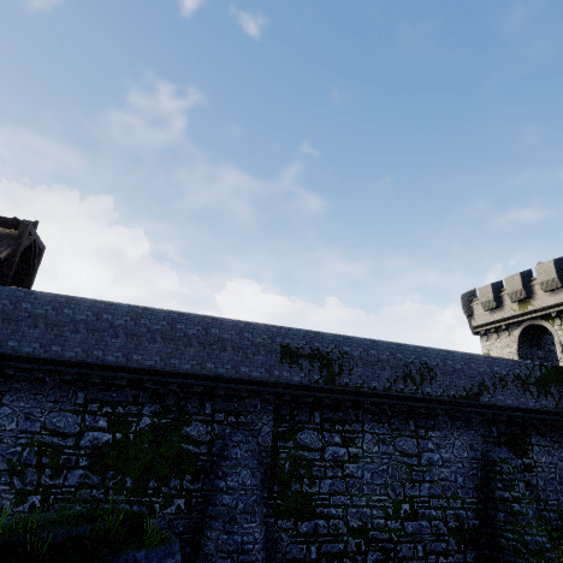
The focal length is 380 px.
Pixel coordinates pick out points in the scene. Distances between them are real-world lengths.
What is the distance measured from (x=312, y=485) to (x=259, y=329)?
6.96 metres

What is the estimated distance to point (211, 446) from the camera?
16.5 m

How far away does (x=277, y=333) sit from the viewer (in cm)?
1826

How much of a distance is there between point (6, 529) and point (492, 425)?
21.0 m

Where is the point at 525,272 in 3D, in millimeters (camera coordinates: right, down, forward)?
(17080, -696, 26986)

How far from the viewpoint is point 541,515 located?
66.1 ft

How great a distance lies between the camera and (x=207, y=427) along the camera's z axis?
54.6 ft

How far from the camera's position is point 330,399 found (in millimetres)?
18226

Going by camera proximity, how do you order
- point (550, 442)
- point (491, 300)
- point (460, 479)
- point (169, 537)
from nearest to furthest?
point (169, 537)
point (460, 479)
point (550, 442)
point (491, 300)

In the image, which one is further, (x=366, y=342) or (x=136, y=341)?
(x=366, y=342)

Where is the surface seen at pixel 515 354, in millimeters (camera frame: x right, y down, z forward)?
(16321, 4995, 27324)

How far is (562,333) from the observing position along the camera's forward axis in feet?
80.2

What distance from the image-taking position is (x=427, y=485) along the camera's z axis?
1880 centimetres

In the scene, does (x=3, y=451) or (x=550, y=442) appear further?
(x=550, y=442)

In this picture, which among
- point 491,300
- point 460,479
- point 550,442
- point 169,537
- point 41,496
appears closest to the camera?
point 169,537

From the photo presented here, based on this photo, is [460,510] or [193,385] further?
[460,510]

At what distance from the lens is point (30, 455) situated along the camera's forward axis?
1455 cm

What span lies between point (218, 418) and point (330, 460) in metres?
5.36

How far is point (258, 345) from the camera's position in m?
17.8

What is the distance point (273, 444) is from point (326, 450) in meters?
2.48

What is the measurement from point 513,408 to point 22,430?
74.6ft

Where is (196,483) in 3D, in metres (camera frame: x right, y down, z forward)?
(-3.35, 7.89, 15.92)

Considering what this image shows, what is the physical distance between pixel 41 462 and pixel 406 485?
1520cm
